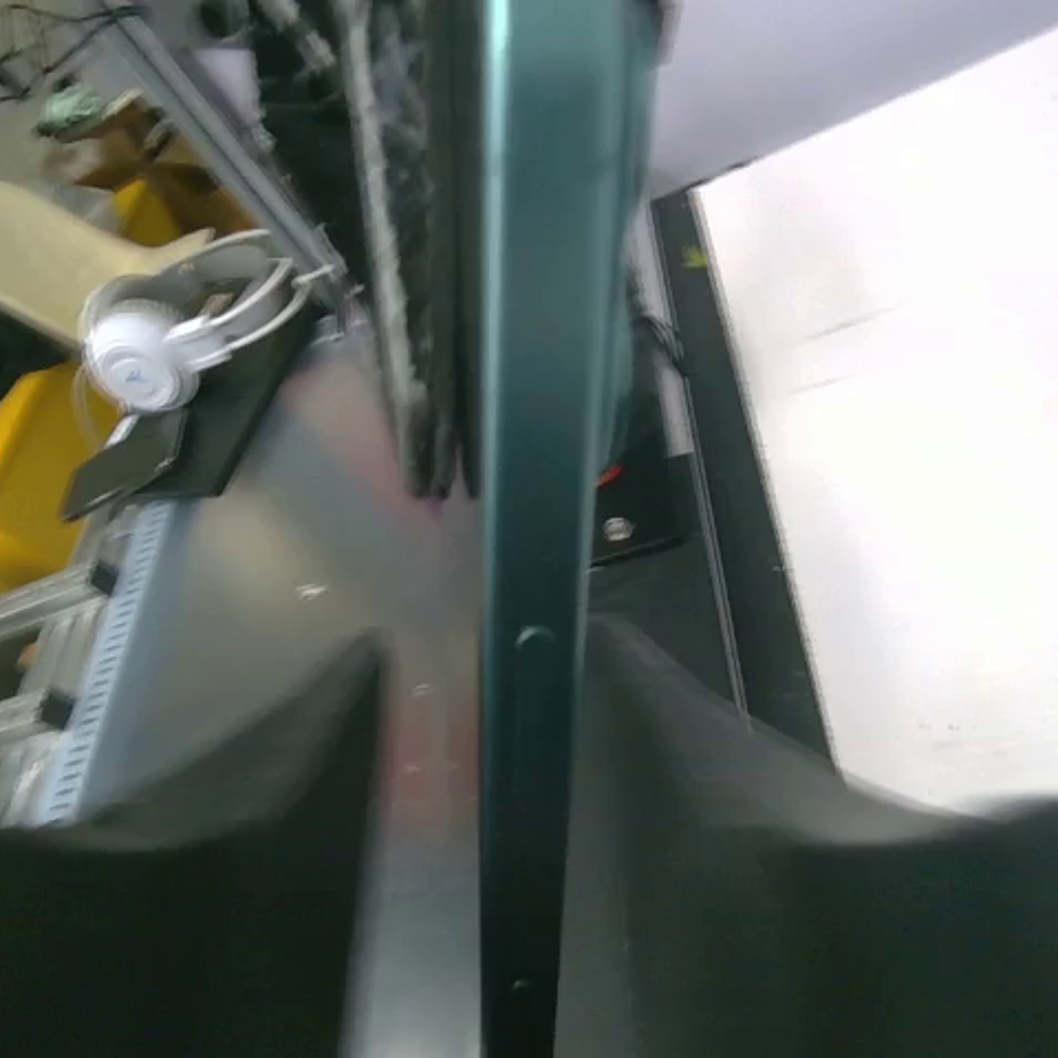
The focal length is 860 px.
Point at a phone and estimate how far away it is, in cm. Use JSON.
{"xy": [139, 450], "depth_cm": 79.5}
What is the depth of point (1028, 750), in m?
0.34
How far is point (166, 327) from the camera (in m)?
0.76
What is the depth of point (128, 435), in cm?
82.4
